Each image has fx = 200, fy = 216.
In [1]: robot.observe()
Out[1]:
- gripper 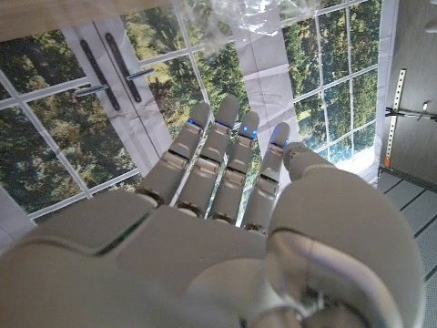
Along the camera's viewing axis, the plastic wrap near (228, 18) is 499 millimeters out.
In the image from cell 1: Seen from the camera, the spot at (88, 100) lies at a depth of 469 millimeters.
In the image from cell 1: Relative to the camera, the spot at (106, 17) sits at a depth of 424 millimeters.
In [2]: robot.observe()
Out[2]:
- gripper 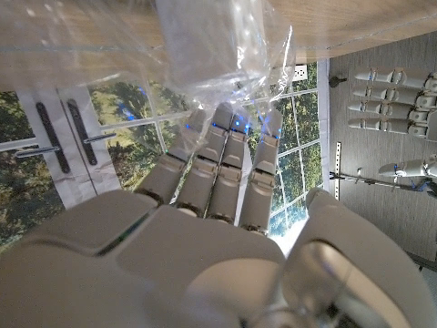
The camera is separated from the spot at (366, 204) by 1727 millimeters.
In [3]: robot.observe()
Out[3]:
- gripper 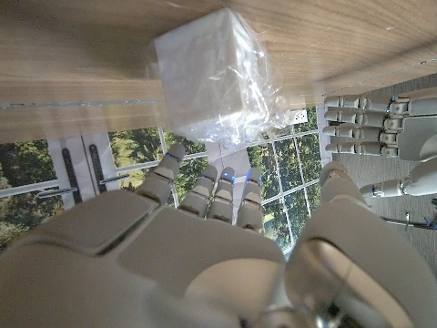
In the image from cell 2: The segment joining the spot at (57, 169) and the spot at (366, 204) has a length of 2173 millimeters.
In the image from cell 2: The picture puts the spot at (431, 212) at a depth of 1315 millimeters.
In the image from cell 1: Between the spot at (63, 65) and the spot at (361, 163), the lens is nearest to the spot at (63, 65).
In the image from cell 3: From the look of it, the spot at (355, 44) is 187 millimeters from the camera.
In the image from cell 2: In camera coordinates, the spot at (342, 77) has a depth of 1615 millimeters.
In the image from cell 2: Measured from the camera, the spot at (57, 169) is 453 millimeters away.
